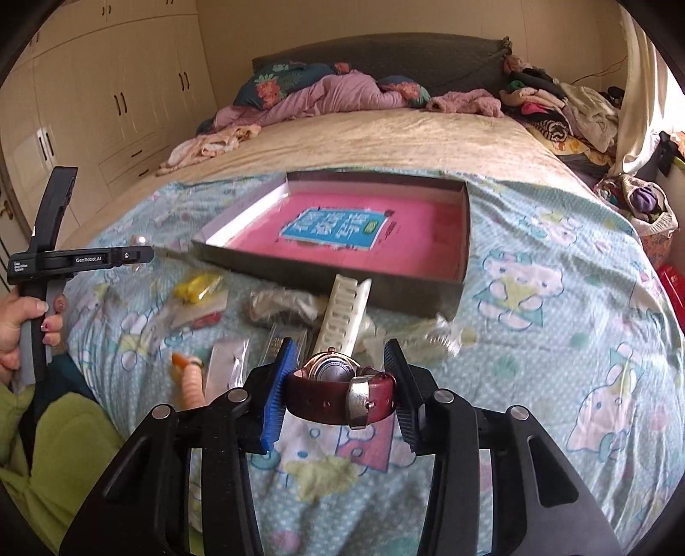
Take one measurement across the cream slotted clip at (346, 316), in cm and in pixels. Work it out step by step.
Actual span ≈ 2.7 cm
Endpoints: (326, 311), (361, 321)
Apparent span = √((361 − 326)² + (321 − 311)²) = 36 px
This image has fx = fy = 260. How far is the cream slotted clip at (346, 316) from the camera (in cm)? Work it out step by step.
Distance = focal length × actual span ÷ apparent span = 260 × 2.7 ÷ 36 = 19.5 cm
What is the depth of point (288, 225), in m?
0.344
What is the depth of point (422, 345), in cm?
17.5
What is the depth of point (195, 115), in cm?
208.2
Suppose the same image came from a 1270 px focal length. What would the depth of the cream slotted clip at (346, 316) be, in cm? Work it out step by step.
Distance = focal length × actual span ÷ apparent span = 1270 × 2.7 ÷ 36 = 95.2 cm
